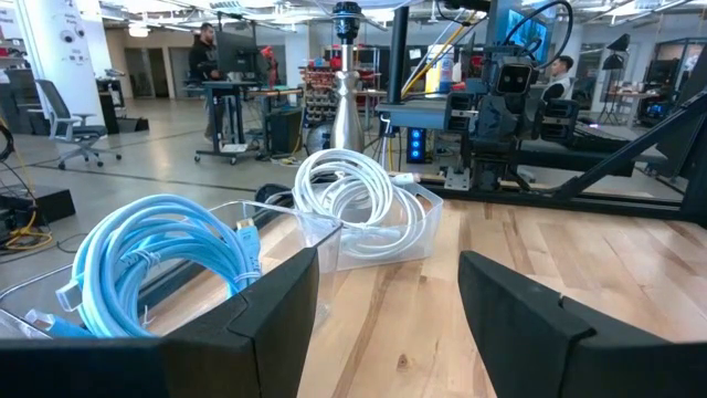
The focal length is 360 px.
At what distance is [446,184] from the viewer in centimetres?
70.4

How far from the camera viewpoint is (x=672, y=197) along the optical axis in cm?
65.6

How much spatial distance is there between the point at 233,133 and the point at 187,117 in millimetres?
1436

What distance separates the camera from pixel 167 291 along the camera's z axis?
388 millimetres

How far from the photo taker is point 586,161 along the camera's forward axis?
698 millimetres

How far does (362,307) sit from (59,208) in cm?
329.0

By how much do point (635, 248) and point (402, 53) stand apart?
644mm

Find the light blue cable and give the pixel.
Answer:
(144, 239)

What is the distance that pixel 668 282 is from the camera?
1.308 ft

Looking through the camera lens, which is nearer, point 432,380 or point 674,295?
point 432,380

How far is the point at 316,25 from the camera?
407.0 centimetres

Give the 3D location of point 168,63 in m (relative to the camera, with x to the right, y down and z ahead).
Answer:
(-2.555, -1.881, 4.818)

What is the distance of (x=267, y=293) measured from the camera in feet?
0.249

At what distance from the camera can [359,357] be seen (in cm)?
30.2

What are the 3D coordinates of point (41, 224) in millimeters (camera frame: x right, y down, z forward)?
(-2305, 166, 2587)

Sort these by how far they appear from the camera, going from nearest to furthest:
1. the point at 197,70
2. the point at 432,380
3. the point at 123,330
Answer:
the point at 123,330, the point at 432,380, the point at 197,70

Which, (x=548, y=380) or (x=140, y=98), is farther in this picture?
(x=140, y=98)

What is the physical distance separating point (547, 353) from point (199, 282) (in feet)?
1.340
